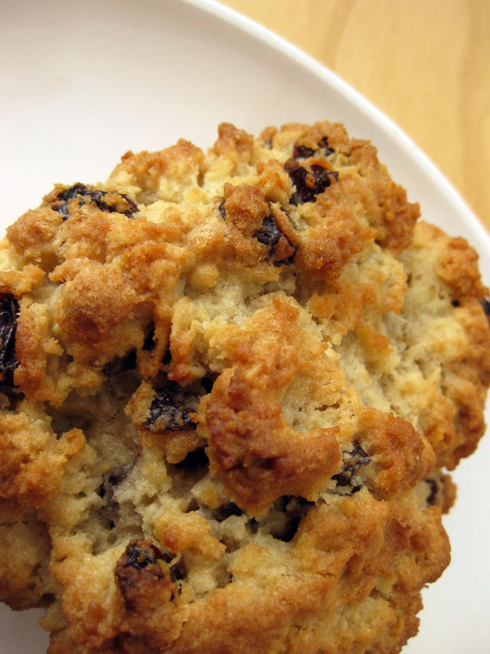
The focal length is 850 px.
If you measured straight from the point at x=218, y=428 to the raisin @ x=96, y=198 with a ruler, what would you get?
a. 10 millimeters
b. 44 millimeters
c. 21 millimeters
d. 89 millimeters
b

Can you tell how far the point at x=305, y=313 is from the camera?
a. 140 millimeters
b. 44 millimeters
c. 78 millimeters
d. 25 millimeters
a

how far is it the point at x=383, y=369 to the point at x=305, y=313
20 millimeters.

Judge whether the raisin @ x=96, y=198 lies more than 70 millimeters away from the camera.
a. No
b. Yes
b

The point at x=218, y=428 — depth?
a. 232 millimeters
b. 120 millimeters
b

